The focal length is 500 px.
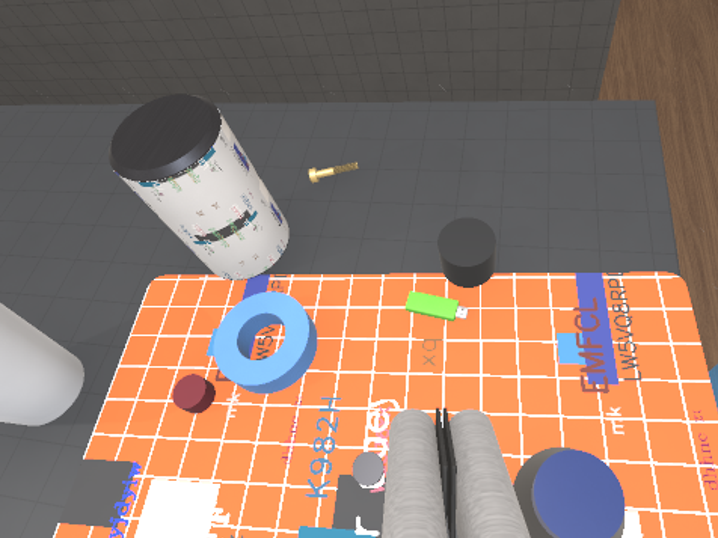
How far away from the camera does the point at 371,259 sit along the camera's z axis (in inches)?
14.29

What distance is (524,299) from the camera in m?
0.32

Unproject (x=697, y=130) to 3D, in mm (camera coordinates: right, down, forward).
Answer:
(1021, -418, 1415)

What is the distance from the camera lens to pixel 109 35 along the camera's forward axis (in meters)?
0.81

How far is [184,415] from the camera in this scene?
13.24 inches

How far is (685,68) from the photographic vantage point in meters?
1.54

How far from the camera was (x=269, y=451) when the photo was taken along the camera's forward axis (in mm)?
312

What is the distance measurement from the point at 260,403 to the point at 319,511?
75 mm

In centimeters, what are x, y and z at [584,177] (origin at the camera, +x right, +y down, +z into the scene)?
(16.7, -6.8, 35.6)

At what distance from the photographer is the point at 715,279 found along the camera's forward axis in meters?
1.19

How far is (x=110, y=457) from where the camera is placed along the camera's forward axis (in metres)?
0.33

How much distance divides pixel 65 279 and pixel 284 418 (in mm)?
224
